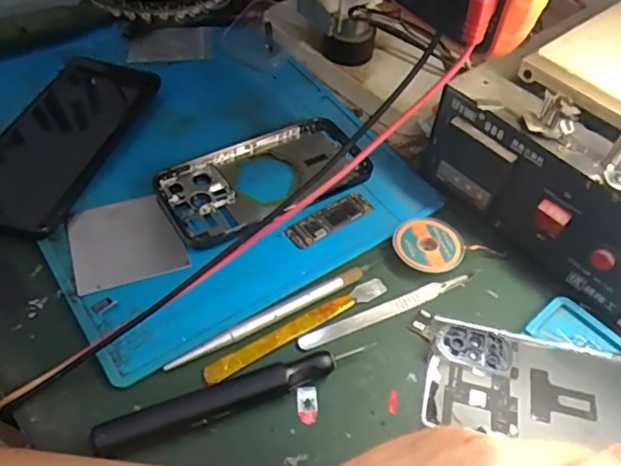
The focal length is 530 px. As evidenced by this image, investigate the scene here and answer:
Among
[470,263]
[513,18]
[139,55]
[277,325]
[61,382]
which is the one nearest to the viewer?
[513,18]

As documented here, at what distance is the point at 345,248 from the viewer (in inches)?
13.62

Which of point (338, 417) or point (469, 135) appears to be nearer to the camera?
point (338, 417)

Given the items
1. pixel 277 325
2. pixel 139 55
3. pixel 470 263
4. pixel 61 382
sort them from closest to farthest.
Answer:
1. pixel 61 382
2. pixel 277 325
3. pixel 470 263
4. pixel 139 55

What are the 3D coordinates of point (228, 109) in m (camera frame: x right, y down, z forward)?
(-0.065, -0.097, 0.423)

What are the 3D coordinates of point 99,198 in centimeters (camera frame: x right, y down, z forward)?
(-13.9, -2.3, 35.5)

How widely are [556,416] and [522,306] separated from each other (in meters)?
0.073

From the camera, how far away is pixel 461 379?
28.8cm

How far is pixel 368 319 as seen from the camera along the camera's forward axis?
1.038 feet

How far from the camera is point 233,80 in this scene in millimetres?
436

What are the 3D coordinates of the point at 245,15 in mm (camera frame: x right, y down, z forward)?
(-55, -187, 459)

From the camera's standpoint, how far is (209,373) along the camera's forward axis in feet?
0.939

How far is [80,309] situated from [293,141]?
19.0cm

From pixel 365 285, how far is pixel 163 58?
267 millimetres

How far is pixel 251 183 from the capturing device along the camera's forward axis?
36.5cm

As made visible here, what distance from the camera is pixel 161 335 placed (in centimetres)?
29.4

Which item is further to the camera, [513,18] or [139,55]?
[139,55]

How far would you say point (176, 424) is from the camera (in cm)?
26.1

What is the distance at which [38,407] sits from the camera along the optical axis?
268 mm

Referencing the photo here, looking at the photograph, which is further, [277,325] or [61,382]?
[277,325]

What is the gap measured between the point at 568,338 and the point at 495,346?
0.155 feet

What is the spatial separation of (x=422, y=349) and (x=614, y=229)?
0.403ft

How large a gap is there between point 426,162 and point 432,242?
0.062 meters
